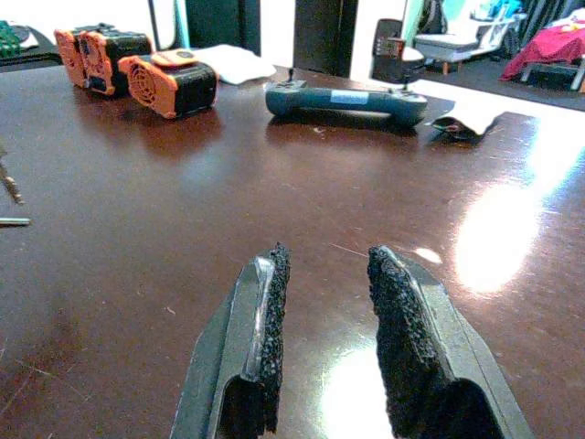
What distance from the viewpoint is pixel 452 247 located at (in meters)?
0.26

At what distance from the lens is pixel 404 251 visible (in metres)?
0.25

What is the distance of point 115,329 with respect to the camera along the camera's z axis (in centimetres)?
19.0

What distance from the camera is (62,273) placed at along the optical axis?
0.23 metres

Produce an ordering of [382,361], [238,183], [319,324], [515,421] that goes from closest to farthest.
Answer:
[515,421]
[382,361]
[319,324]
[238,183]

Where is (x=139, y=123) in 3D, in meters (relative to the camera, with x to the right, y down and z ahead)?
(-0.186, -0.112, 0.449)

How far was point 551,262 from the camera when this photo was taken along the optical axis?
9.80 inches

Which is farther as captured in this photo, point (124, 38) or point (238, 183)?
point (124, 38)

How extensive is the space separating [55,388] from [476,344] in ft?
0.57

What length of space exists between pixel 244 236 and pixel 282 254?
0.517 feet

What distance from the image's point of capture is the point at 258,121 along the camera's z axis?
1.542 ft

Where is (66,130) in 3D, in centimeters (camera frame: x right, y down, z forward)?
(-26.0, -9.8, 42.3)

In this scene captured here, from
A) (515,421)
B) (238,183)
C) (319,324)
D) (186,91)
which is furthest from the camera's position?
(186,91)

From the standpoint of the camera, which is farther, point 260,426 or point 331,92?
point 331,92

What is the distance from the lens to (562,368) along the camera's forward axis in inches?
7.12

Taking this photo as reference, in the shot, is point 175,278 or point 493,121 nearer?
point 175,278

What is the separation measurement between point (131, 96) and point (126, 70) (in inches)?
3.20

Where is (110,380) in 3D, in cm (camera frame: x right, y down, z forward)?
(-8.2, 7.5, 16.6)

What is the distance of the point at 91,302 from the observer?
0.675ft

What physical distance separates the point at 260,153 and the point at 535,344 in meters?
0.29

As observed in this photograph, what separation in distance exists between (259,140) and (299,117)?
88 millimetres

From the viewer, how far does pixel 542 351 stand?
18.9 centimetres

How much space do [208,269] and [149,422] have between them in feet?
0.31
